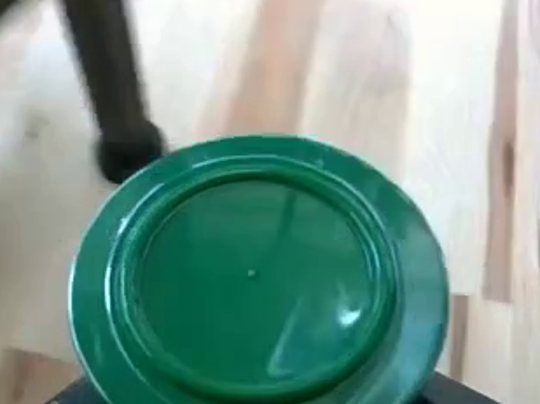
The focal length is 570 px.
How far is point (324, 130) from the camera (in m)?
0.24
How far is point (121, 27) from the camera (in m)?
0.17
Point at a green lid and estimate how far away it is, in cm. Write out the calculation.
Position in the image: (259, 291)
Edges: (70, 302), (446, 302)
Size in pixels = 446 - 70 = 376 px
Actual size ≈ 4.7 cm
Distance from the camera = focal length * actual size / size in pixels = 570 * 4.7 / 376 = 7.1 cm
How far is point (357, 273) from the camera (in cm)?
7.1
